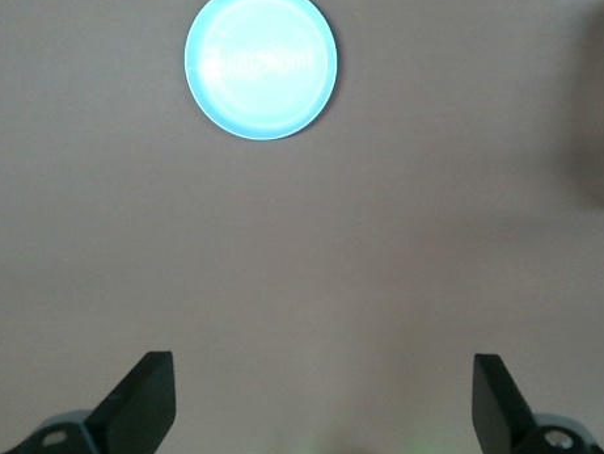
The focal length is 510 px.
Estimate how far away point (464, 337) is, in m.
0.688
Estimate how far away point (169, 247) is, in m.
0.678
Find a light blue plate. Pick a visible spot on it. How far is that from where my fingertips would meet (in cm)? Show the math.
Where the fingertips would meet: at (323, 382), depth: about 16.4 cm
Light blue plate: at (260, 46), depth: about 61.6 cm
Forward = object depth - fingertip depth = 61.6 - 16.4 = 45.2 cm
Right of the fingertips: about -10.5 cm
Down from the fingertips: about -23.7 cm
Distance = sqrt(forward^2 + right^2 + down^2) = sqrt(45.2^2 + (-10.5)^2 + (-23.7)^2) = 52.1 cm
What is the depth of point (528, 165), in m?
0.641
